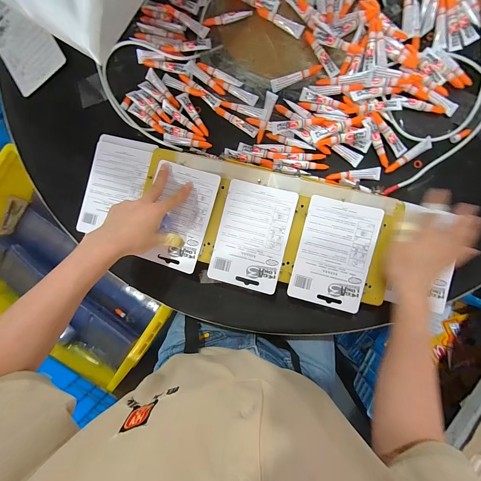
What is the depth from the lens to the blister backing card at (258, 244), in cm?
39.7
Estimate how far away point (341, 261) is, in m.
0.379
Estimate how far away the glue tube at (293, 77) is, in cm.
42.6
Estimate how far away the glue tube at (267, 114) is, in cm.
42.7
